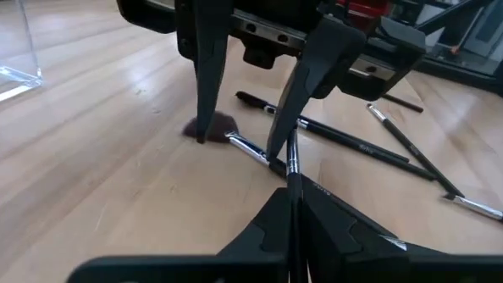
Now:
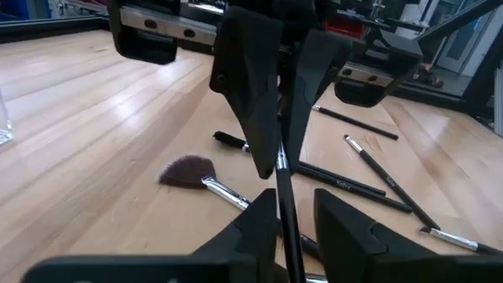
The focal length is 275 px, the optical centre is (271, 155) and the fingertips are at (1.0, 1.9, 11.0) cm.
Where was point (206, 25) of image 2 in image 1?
out of view
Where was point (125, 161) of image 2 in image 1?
[150, 112]
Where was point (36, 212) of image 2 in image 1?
[65, 152]
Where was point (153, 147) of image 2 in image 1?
[176, 101]
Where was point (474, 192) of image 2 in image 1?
[501, 167]
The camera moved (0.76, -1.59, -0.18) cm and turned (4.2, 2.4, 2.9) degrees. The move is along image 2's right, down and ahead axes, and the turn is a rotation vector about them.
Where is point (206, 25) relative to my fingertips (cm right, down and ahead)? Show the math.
Match in image 1: out of view, so can't triangulate
Estimated depth ~ 15.0 cm
Right of the camera = (x - centre x) * depth / focal length = (206 - 271) * 15.0 / 275 = -3.5 cm
Down from the camera = (y - centre y) * depth / focal length = (25 - 155) * 15.0 / 275 = -7.1 cm
Offset = (right, down, depth) - fingertips = (-3.5, -7.1, 15.0) - (1.0, 1.9, 11.0) = (-4.5, -9.0, 4.0) cm
Is that point where the fingertips would close? no
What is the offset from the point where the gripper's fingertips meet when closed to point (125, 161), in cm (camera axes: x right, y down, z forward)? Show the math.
Match in image 1: (150, 112)
Lens distortion: small
With the camera's turn undone = (150, 112) rotated by (-4.2, -2.4, -2.9) degrees = (135, 138)
Parallax in y = 138 - 161 = -23 px
Pixels from centre = 138 - 155 = -17 px
Depth = (focal length * move down - pixels from centre * move ahead) / parallax = (275 * (-1.59) - (-17) * (-0.18)) / (-23) = (-437.25 - 3.06) / (-23) = -440.31 / (-23) = 19.1 cm
Right of the camera = (x - centre x) * depth / focal length = (125 - 271) * 19.1 / 275 = -10.1 cm
Down from the camera = (y - centre y) * depth / focal length = (161 - 155) * 19.1 / 275 = 0.4 cm
Offset = (right, down, depth) - fingertips = (-10.1, 0.4, 19.1) - (1.0, 1.9, 11.0) = (-11.1, -1.5, 8.1) cm
Is that point where the fingertips would close? no
